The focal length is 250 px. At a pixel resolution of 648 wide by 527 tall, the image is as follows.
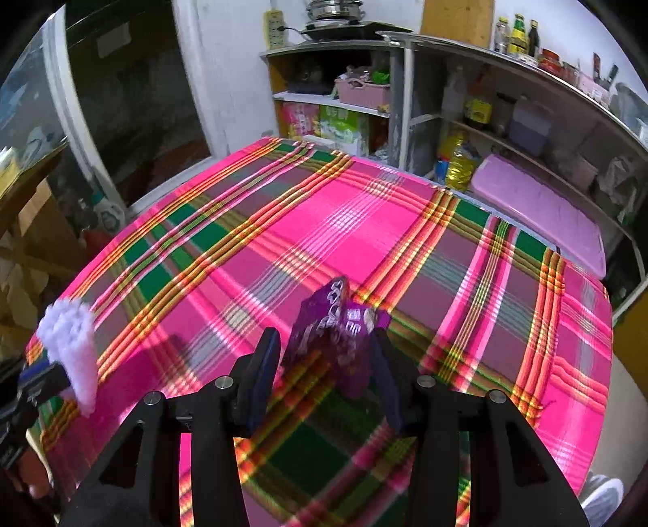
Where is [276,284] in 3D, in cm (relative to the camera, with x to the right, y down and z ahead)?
(-3.7, 1.0, 19.7)

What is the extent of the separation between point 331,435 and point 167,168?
2168mm

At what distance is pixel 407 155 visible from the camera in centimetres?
84.2

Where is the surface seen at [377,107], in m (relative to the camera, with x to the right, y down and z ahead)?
(0.189, -0.562, 0.702)

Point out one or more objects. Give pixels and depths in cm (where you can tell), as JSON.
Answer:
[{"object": "pink lidded bin", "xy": [539, 207]}, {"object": "crumpled purple snack wrapper", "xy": [336, 337], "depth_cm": 12.5}]

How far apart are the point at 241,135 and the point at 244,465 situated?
4.338 feet

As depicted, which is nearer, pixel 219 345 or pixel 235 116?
pixel 219 345

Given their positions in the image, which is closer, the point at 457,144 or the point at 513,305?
the point at 513,305

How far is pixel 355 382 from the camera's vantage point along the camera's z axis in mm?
136

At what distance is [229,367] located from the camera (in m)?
0.156

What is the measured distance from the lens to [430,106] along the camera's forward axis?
2.489 feet

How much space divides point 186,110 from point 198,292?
9.569ft

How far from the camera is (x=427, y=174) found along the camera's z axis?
1072mm

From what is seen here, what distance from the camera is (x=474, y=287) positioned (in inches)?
7.03

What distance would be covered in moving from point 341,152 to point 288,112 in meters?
1.038

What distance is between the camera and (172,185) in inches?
41.94

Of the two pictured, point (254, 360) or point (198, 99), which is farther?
point (198, 99)

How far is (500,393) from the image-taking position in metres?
0.063
